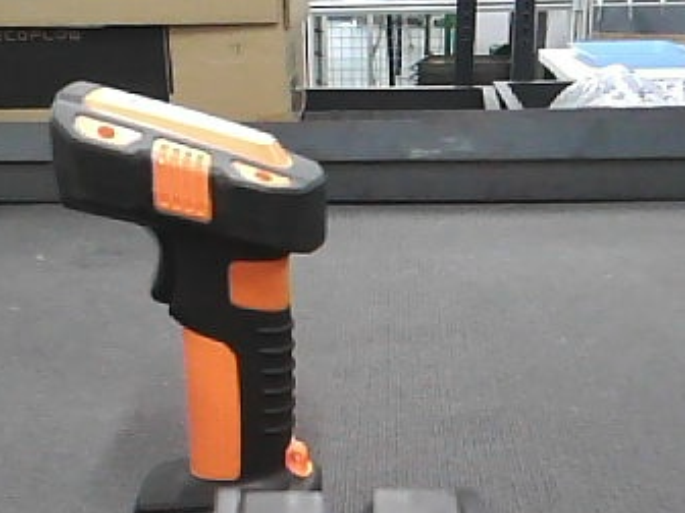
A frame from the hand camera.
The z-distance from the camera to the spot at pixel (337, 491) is 45.8cm.
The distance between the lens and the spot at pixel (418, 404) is 54.3cm.
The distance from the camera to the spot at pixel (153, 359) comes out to 61.1cm.
